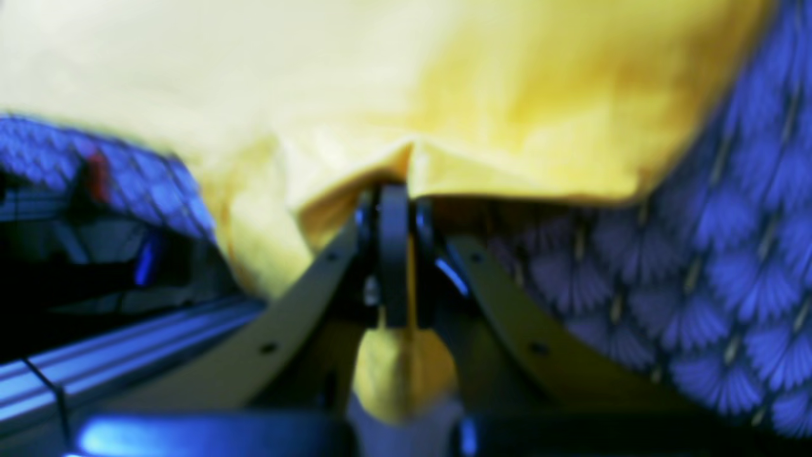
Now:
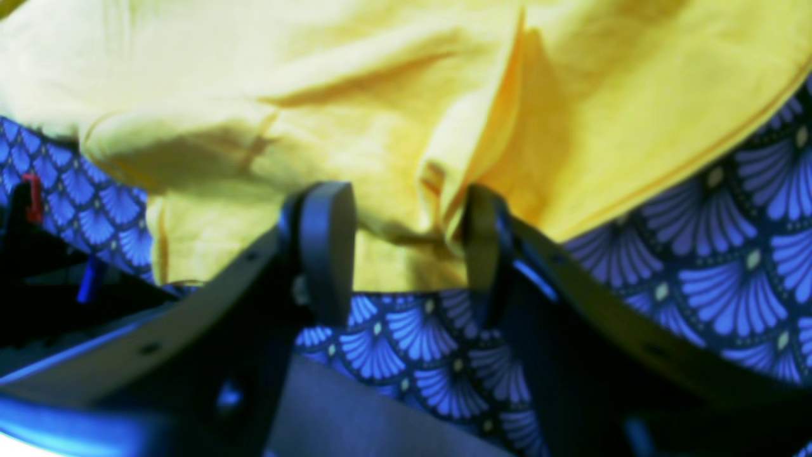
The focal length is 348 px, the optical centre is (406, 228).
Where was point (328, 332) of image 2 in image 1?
hidden
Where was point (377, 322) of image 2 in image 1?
hidden
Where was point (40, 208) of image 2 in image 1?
[113, 187]
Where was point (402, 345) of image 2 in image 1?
hidden
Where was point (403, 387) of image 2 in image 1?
hidden
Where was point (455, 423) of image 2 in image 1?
hidden
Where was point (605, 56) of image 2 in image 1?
out of view
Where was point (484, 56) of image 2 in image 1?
out of view
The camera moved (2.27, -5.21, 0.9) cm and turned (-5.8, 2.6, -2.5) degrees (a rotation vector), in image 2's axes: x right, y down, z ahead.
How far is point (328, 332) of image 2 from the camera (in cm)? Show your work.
Same point in image 1: hidden, so can't triangulate
Depth by eye ≈ 16.9 cm
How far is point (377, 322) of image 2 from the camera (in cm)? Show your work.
Same point in image 1: hidden, so can't triangulate
Depth by eye ≈ 16.0 cm
